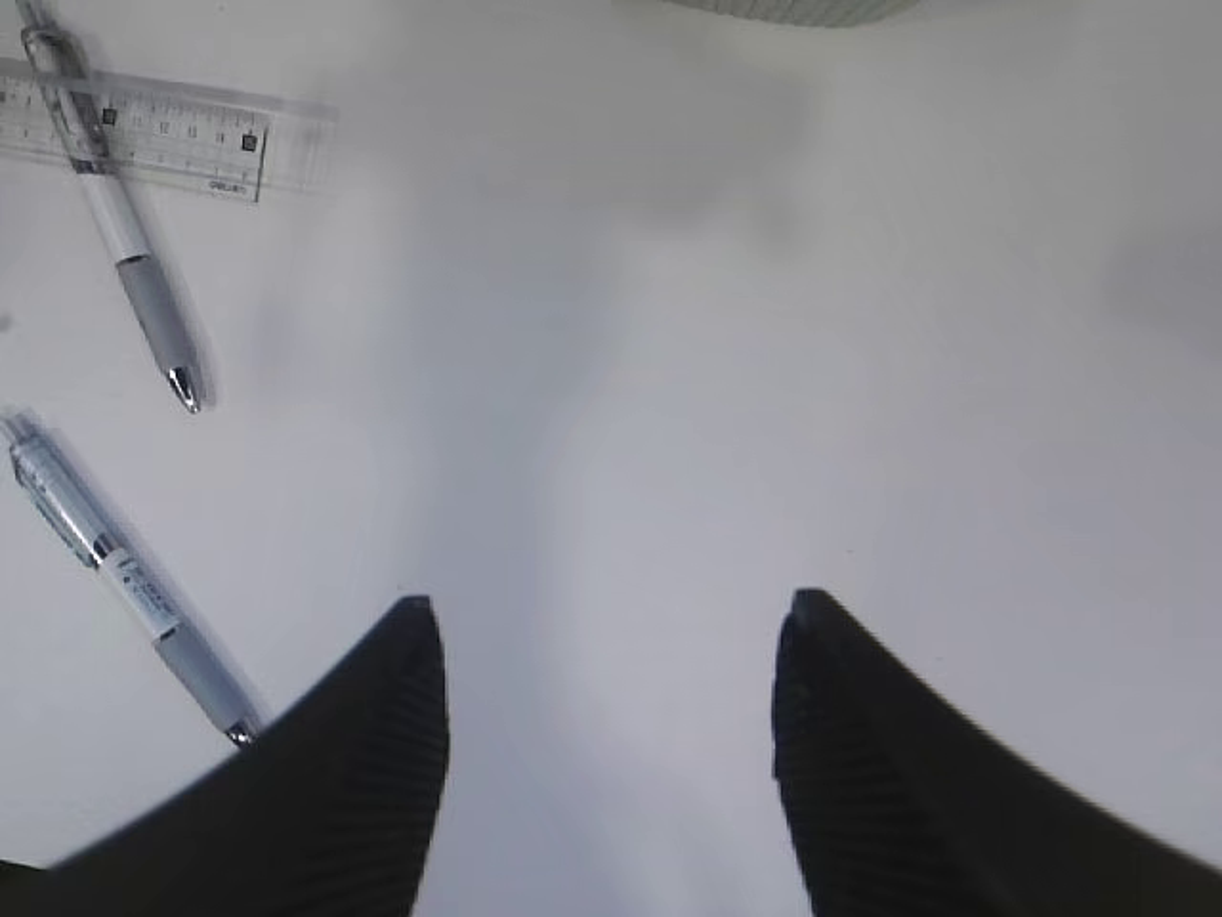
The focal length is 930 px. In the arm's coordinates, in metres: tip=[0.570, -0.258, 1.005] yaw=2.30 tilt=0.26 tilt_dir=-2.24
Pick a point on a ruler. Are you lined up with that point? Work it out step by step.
Ruler: at (180, 134)
Spot straight below the gripper: (620, 394)
Gap right in the picture ≈ -0.146 m
Gap up in the picture ≈ 0.086 m
Picture right, in the arm's axes = (cos(yaw), sin(yaw)) = (cos(2.30), sin(2.30)) = (-0.666, 0.746)
Picture up, in the arm's axes = (-sin(yaw), cos(yaw)) = (-0.746, -0.666)
Move = gap right × picture right + gap up × picture up = -0.146 × (-0.666, 0.746) + 0.086 × (-0.746, -0.666) = (0.033, -0.166) m
New position = tip + move = (0.570, -0.258) + (0.033, -0.166) = (0.603, -0.424) m
Distance to move = √(0.033² + (-0.166)²) = 0.169 m
Lined up (within 0.02 m)? 0.169 ≥ 0.02, so no
